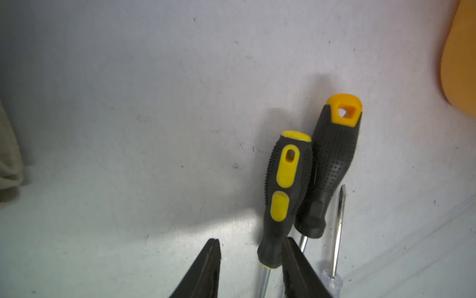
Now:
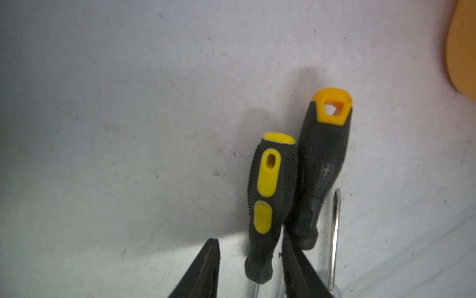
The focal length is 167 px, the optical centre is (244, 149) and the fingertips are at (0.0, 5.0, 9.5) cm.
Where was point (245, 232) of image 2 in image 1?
[259, 222]
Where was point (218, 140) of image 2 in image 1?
[239, 136]
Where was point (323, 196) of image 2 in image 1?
[333, 189]
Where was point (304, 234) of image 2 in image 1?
[314, 223]
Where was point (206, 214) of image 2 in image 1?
[224, 204]
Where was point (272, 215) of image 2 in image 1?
[288, 204]
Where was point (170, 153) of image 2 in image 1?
[195, 146]
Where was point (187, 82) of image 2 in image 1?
[215, 81]
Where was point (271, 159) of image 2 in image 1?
[290, 154]
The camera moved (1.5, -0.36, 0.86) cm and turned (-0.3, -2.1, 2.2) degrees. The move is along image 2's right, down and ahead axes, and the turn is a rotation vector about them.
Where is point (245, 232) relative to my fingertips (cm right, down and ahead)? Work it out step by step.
Same point in image 1: (259, 222)
Lens distortion: small
With the camera's turn undone = (259, 222) rotated by (0.3, 2.1, -2.2) degrees = (268, 221)
Disparity in x = 268 − 245 = 23 px
Pixels from centre = 268 − 244 = 24 px
Depth = (focal length × move right − pixels from centre × move ahead) ÷ disparity = (167 × 1.5 − 24 × 0.86) ÷ 23 = (250.5 − 20.64) ÷ 23 = 229.86 ÷ 23 = 10.0 cm
Right of the camera ≈ 0.0 cm
Down from the camera ≈ 4.7 cm
Offset = (right, down, depth) − fingertips = (0.0, 4.7, 10.0) − (0.0, 5.0, 9.5) = (0.0, -0.3, 0.5) cm
Would closing now pinch that exact spot? maybe
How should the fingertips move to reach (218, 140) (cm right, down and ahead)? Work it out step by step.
Same point in image 1: (239, 136)
Lens distortion: small
With the camera's turn undone = (239, 136) rotated by (0.3, 2.1, -2.2) degrees = (245, 135)
Disparity in x = 245 − 218 = 27 px
Pixels from centre = 245 − 244 = 1 px
Depth = (focal length × move right − pixels from centre × move ahead) ÷ disparity = (167 × 1.5 − 1 × 0.86) ÷ 27 = (250.5 − 0.86) ÷ 27 = 249.64 ÷ 27 = 9.2 cm
Right of the camera = (x − centre x) × depth ÷ focal length = (218 − 244) × 9.2 ÷ 167 = -1.4 cm
Down from the camera = (y − centre y) × depth ÷ focal length = (140 − 149) × 9.2 ÷ 167 = -0.5 cm
Offset = (right, down, depth) − fingertips = (-1.4, -0.5, 9.2) − (0.0, 5.0, 9.5) = (-1.4, -5.5, -0.3) cm
Would closing now pinch that exact spot? no
